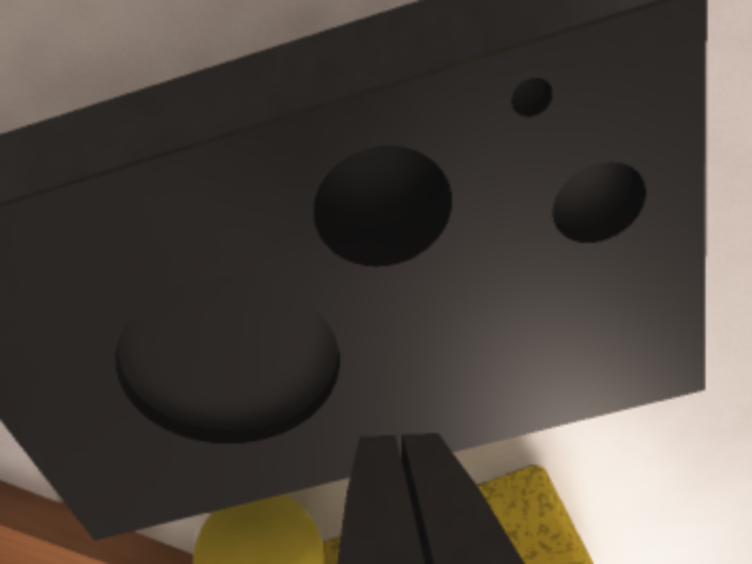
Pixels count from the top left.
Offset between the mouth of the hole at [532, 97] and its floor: 0.4 cm
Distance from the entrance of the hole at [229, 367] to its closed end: 0.3 cm
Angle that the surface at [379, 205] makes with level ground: 0 deg
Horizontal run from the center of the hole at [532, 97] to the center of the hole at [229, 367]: 7.1 cm
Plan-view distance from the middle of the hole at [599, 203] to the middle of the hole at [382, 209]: 3.6 cm
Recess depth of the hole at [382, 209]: 1.3 cm
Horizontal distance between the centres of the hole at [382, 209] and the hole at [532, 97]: 2.8 cm
